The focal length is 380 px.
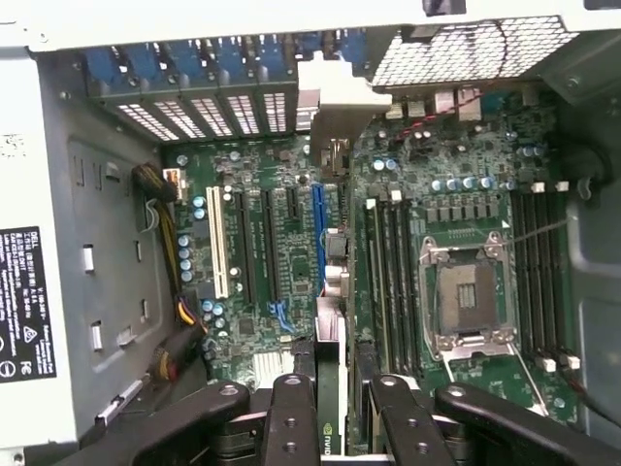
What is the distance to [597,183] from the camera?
28.7cm

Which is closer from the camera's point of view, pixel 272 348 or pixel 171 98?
pixel 171 98

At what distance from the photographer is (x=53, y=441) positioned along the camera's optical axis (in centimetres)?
16.0

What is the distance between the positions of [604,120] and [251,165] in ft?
0.859

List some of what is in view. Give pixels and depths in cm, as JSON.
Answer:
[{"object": "gpu", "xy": [330, 340], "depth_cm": 14.0}]

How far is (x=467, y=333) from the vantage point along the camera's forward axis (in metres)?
0.313

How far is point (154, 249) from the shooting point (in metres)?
0.275

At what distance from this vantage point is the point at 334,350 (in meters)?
0.138

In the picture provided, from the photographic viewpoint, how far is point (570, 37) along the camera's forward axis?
220 millimetres

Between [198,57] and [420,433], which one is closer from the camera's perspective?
[420,433]

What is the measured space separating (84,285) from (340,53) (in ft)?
0.554

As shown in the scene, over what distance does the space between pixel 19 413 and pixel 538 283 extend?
35.2 cm

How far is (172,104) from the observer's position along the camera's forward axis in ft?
0.711

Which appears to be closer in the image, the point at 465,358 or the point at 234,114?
the point at 234,114

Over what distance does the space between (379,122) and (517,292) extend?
0.182 m

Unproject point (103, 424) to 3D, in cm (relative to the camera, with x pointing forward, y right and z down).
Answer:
(17.8, -9.7, 8.8)

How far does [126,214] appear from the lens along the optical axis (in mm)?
235

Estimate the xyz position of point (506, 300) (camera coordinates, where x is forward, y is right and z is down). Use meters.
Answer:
(0.316, 0.164, 0.052)
